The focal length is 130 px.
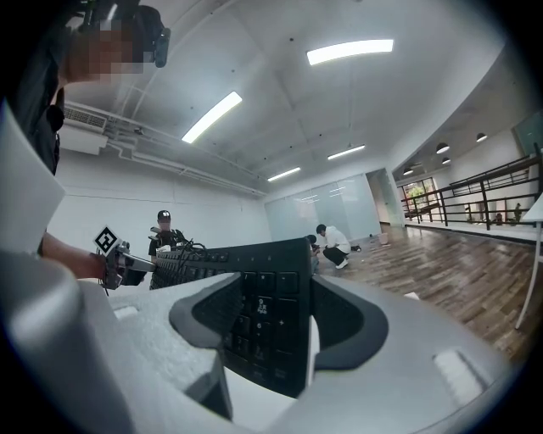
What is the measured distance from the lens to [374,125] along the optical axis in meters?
2.716

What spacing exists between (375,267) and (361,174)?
322.9cm

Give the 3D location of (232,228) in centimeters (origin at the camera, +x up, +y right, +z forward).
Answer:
(-31.1, -124.4, 342.9)

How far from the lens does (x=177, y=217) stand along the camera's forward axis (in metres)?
2.212

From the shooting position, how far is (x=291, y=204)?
461.2 cm

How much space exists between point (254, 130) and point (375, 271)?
3.690 metres

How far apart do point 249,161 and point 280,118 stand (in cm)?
173.6

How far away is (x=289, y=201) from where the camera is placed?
15.217 feet

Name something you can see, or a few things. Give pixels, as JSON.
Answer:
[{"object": "keyboard", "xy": [264, 326]}]

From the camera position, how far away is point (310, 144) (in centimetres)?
344.7

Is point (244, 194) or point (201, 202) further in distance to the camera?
point (244, 194)

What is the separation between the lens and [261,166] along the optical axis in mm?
4090

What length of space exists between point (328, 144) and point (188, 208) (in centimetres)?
429.4

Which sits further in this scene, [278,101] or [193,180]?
[193,180]

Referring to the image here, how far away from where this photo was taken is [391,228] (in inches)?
138.66

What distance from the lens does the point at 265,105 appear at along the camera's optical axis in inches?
81.30

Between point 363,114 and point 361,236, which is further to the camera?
point 361,236

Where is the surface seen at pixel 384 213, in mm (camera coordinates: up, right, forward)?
(159, 4153, 4085)
